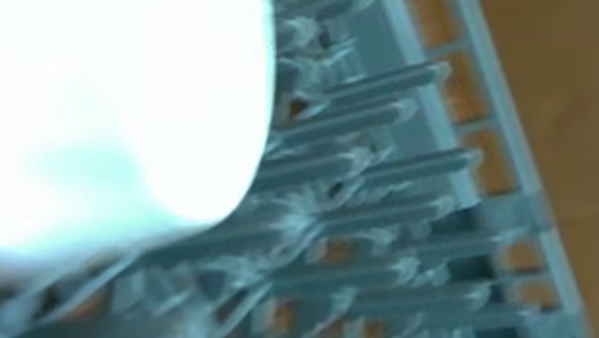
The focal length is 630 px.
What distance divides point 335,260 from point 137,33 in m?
0.231

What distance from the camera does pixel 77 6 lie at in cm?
14.3

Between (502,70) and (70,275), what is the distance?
43.0cm

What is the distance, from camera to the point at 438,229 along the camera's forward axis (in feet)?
1.400

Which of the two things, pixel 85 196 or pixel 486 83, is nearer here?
pixel 85 196

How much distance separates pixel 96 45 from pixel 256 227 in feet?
0.538

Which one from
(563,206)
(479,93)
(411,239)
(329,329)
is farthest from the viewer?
(563,206)

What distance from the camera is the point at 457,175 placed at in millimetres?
400

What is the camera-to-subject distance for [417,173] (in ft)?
1.299

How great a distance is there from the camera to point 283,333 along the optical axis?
307mm

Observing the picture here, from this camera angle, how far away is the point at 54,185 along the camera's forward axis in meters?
0.149

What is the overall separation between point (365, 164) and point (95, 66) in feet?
0.855

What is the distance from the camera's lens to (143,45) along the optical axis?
151 millimetres

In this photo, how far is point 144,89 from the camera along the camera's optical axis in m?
0.150

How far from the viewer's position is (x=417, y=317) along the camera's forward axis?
1.322ft

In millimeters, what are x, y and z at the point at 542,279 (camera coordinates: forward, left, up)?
(406, -165, -75)

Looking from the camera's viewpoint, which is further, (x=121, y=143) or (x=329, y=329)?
(x=329, y=329)

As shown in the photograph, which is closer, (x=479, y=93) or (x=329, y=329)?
(x=329, y=329)

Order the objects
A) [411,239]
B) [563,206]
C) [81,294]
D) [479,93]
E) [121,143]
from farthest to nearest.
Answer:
[563,206] > [411,239] > [479,93] > [81,294] > [121,143]

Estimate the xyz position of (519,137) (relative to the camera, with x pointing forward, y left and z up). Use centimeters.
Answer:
(37.4, -13.8, 2.0)

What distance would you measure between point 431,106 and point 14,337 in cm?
26.4

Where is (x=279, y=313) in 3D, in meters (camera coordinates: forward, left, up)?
(0.310, 0.009, -0.071)

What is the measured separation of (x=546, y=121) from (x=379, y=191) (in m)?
0.232
